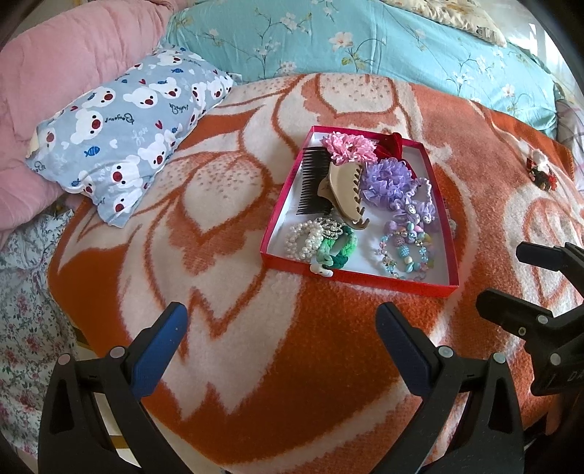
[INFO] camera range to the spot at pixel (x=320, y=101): 0.46 m
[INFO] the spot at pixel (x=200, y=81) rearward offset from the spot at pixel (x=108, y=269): 0.17 m
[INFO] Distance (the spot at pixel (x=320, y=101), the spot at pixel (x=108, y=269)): 0.56 m
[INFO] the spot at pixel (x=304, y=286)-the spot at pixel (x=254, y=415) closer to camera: the spot at pixel (x=254, y=415)
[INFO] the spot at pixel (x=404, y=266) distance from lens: 0.22 m
